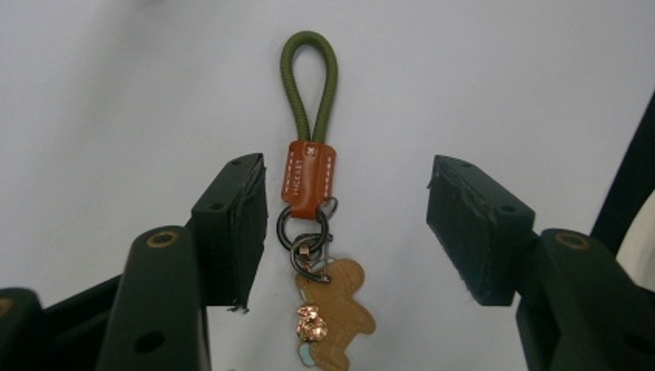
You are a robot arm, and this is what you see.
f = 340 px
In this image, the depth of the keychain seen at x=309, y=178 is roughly 175 mm.
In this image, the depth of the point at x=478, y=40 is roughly 206 mm.
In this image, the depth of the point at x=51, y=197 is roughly 170 mm.
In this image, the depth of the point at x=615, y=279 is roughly 63 mm.
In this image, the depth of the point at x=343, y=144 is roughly 190 mm.
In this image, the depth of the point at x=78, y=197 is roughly 172 mm.
